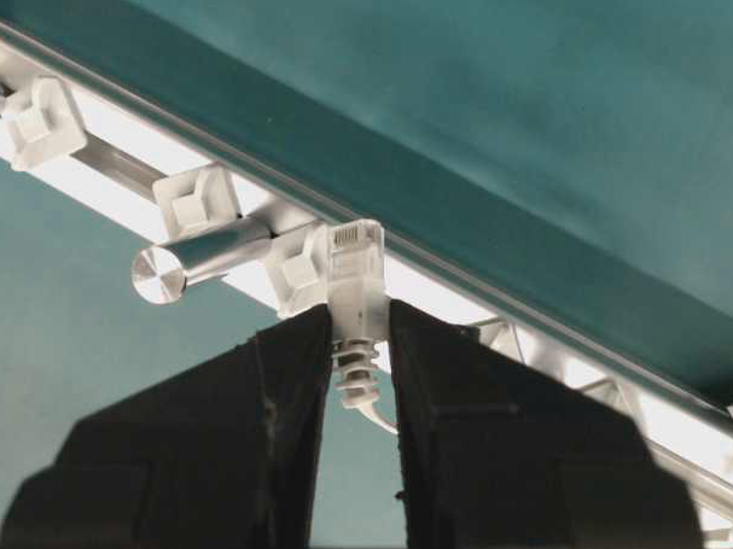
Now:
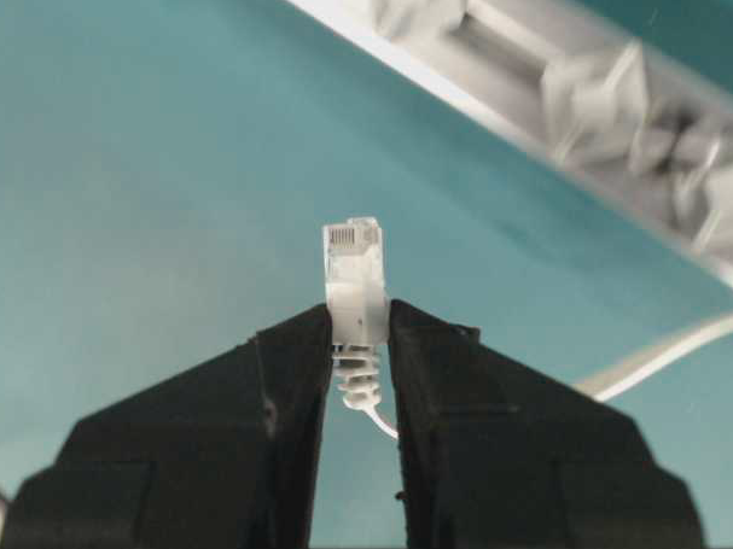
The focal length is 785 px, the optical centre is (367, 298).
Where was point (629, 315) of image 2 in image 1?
hidden
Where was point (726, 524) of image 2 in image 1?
[385, 531]
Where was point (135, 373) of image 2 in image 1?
out of view
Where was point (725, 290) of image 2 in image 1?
hidden
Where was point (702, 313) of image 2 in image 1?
hidden
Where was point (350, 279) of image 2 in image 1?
moved
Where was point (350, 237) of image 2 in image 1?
moved
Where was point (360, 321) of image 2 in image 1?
moved
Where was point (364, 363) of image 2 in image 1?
moved
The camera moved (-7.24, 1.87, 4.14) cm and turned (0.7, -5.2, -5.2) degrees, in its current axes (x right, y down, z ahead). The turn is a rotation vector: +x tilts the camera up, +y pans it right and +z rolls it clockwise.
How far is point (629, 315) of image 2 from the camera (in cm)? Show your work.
In image 1: hidden, so can't triangulate
Estimated depth ≈ 20.5 cm
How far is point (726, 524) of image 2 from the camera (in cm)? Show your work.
In image 1: (385, 531)
Lens distortion: small
Corrected for the turn = (385, 531) rotated by (-0.7, 5.2, 5.2) degrees = (435, 547)
Disparity in x = 435 − 726 = -291 px
Pixels from centre = 435 − 367 = 68 px
Depth = (focal length × move right − pixels from centre × move ahead) / disparity = (785 × (-7.24) − 68 × 4.14) / (-291) = (-5683.4 − 281.52) / (-291) = -5964.92 / (-291) = 20.5 cm
